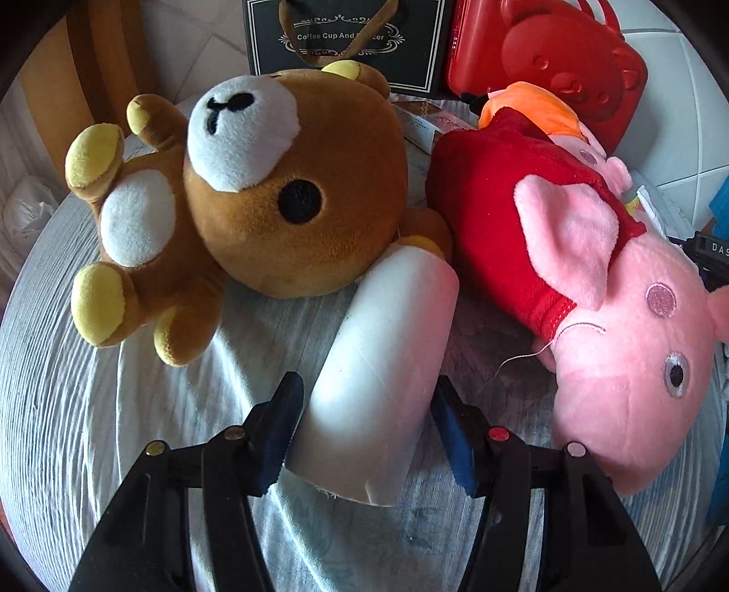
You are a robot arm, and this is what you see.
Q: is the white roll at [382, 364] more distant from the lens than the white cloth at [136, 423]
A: No.
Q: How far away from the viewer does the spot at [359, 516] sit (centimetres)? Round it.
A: Around 11 cm.
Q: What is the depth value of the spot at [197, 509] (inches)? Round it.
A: Around 4 in.
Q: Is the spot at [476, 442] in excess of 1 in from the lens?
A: Yes.
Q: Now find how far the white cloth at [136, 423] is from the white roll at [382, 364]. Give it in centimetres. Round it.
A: Around 17 cm.
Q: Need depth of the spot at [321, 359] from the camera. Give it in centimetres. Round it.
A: Around 15 cm.
